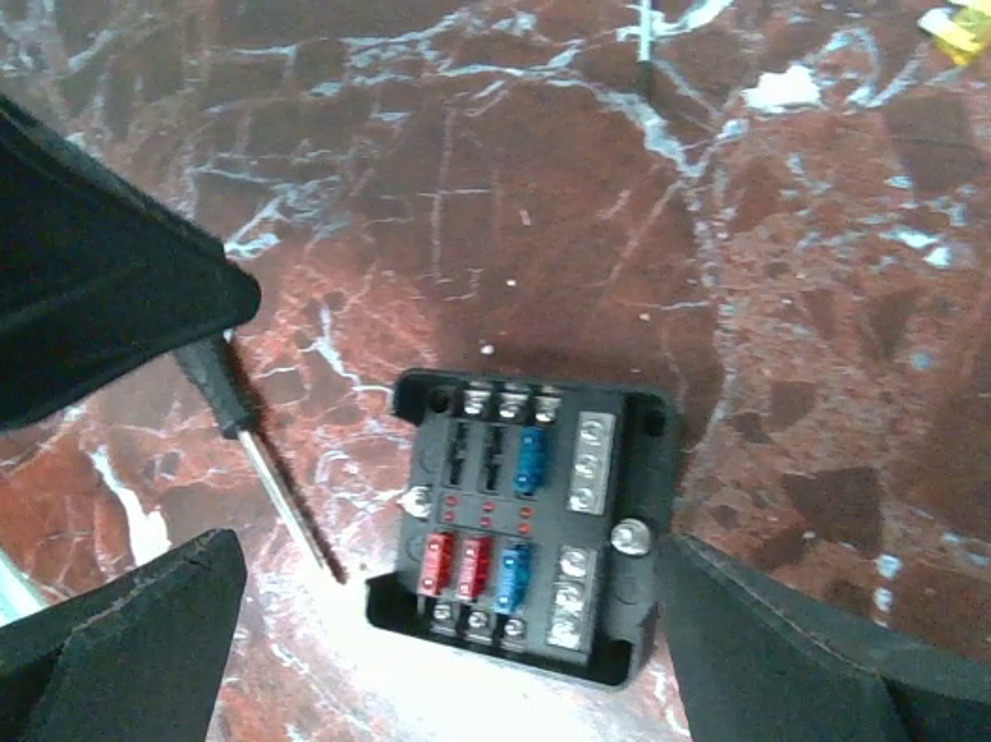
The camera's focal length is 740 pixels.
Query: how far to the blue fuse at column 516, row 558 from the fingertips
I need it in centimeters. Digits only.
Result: 7.3
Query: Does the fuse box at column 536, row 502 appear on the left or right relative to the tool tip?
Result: right
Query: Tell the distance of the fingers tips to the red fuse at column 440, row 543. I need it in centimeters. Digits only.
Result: 7.9
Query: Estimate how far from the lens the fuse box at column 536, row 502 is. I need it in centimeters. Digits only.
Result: 22.3
